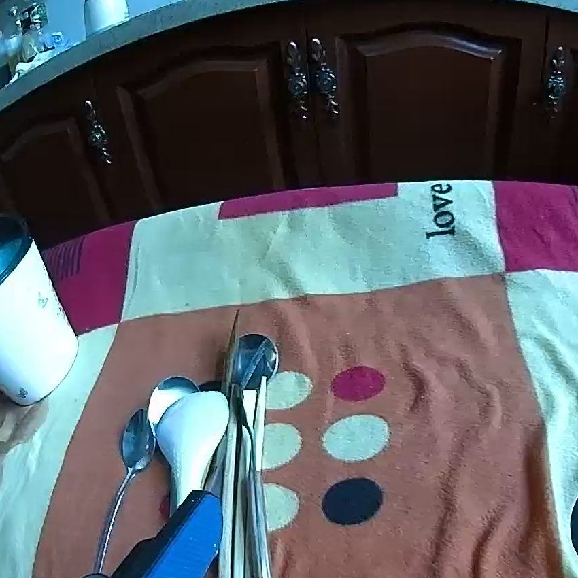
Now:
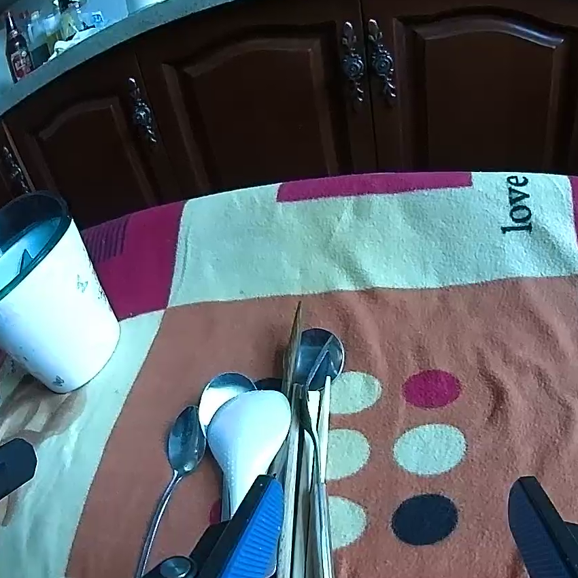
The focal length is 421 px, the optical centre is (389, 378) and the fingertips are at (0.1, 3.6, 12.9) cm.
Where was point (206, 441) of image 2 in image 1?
[156, 439]
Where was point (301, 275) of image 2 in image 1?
[240, 285]
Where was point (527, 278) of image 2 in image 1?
[450, 278]
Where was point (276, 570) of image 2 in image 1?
[217, 553]
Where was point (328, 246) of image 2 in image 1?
[265, 257]
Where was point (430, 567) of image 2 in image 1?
[358, 544]
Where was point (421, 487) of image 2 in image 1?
[348, 472]
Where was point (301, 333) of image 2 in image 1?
[239, 338]
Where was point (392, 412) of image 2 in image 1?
[321, 406]
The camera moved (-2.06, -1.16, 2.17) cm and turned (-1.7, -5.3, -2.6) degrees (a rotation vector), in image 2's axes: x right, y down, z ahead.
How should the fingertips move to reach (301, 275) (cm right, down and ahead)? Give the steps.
Match in image 1: (240, 285)
Lens distortion: too large to triangulate
Depth ≈ 31.4 cm
Right of the camera ≈ -6.8 cm
Down from the camera ≈ -8.0 cm
Offset = (right, down, depth) - fingertips = (-6.8, -8.0, 31.4) - (0.1, 3.6, 12.9) = (-6.9, -11.6, 18.5) cm
Would closing now pinch that exact spot? no
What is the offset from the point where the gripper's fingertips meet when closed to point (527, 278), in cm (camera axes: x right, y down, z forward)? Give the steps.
Match in image 1: (450, 278)
Lens distortion: too large to triangulate
Depth ≈ 29.5 cm
Right of the camera ≈ 10.3 cm
Down from the camera ≈ -7.4 cm
Offset = (right, down, depth) - fingertips = (10.3, -7.4, 29.5) - (0.1, 3.6, 12.9) = (10.2, -11.0, 16.6) cm
Would closing now pinch that exact spot? no
